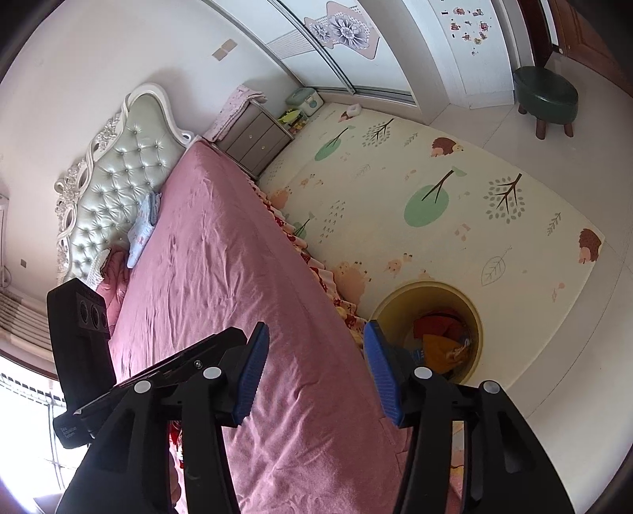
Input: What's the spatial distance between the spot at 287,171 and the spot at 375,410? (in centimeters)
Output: Approx. 146.8cm.
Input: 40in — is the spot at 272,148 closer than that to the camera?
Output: No.
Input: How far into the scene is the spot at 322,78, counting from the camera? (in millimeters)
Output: Approx. 1318mm.
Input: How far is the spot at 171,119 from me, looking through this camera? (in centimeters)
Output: Approx. 129.6cm.
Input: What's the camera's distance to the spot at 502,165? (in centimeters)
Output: Approx. 69.5cm.
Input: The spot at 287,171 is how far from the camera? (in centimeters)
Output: Approx. 150.3cm.
